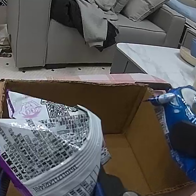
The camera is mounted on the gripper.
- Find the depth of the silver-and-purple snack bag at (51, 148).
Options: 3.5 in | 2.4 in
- 3.5 in
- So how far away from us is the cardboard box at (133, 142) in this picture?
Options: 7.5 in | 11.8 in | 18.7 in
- 11.8 in
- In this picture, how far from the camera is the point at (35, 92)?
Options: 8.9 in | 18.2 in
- 8.9 in
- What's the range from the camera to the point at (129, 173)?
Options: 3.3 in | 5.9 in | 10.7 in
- 10.7 in
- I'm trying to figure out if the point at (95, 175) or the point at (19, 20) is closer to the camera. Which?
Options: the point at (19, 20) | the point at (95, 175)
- the point at (95, 175)
